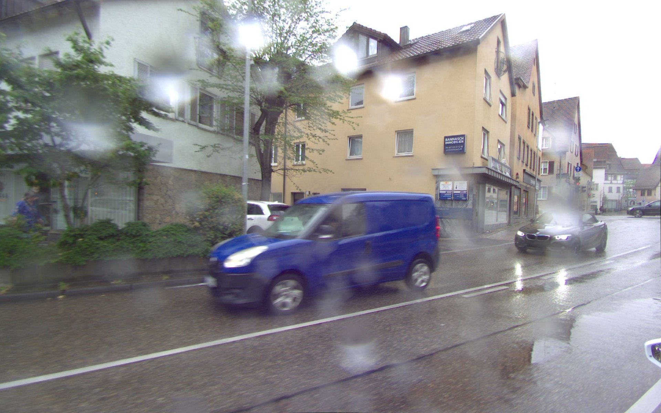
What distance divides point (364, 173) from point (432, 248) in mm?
13036

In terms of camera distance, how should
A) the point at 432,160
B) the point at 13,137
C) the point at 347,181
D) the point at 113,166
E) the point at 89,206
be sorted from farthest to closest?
the point at 347,181 → the point at 432,160 → the point at 89,206 → the point at 113,166 → the point at 13,137

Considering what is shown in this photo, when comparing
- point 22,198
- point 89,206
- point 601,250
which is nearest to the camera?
point 22,198

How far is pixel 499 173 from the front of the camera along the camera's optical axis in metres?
17.9

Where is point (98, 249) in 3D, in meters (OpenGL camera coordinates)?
(-4.51, -0.75, -6.52)

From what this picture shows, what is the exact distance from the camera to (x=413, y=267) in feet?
20.2

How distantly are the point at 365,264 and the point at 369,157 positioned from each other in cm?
1397

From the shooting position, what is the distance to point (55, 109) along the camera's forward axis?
6204 millimetres

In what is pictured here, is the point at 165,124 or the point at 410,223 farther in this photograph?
the point at 165,124

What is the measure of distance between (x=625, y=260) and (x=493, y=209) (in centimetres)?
1014

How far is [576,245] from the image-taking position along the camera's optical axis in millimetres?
11120

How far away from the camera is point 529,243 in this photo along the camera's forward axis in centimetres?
1169

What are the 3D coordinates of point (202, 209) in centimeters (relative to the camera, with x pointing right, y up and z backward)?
(-289, -1, -751)

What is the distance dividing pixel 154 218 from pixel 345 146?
11.6 metres

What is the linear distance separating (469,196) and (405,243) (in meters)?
11.0

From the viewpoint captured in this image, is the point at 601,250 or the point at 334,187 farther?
the point at 334,187

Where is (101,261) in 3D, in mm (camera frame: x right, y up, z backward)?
(-4446, -965, -6513)

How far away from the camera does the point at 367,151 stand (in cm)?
1913

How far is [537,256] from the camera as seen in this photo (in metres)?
11.3

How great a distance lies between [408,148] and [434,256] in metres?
12.3

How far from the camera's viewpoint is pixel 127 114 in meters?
6.91

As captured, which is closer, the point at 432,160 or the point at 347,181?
the point at 432,160

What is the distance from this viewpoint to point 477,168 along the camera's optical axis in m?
15.3
